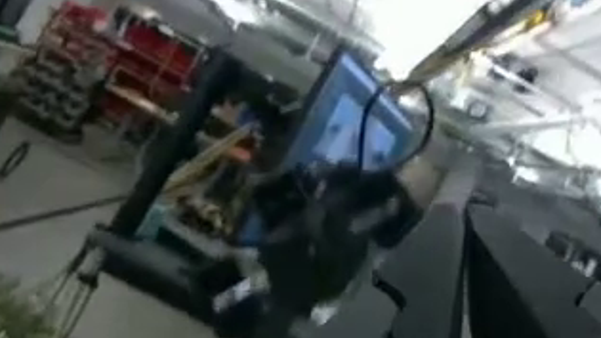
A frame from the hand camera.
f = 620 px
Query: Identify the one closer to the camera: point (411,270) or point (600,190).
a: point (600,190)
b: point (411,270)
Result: b
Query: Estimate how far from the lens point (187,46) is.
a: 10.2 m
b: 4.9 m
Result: b
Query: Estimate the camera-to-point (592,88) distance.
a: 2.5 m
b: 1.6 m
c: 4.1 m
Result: c
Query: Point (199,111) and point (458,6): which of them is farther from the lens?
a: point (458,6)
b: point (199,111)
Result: a
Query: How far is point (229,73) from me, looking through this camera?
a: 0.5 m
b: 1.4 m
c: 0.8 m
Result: b
